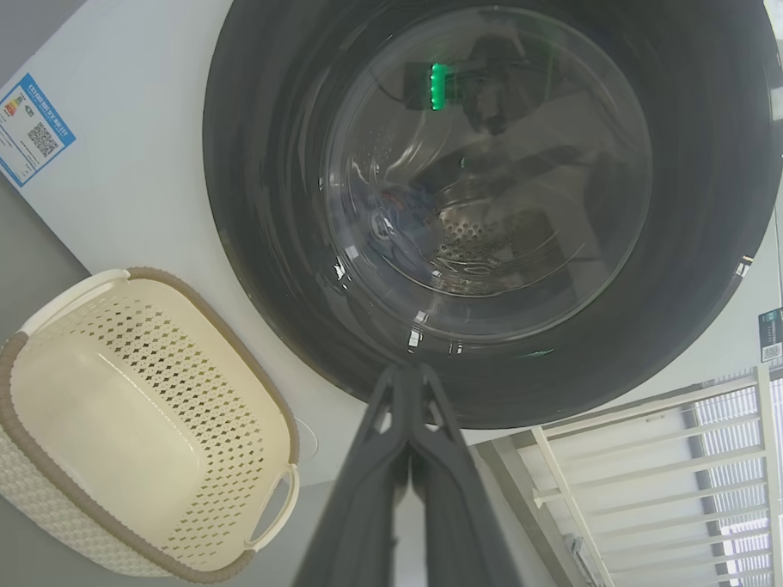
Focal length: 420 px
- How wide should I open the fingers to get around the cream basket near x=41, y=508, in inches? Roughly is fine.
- Close to 11 in.
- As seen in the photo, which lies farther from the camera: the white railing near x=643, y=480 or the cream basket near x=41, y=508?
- The white railing is the farther one.
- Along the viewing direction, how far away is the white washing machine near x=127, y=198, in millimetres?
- Around 422 mm.
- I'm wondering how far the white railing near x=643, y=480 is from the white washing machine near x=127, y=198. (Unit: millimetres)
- They're about 1813 mm apart.
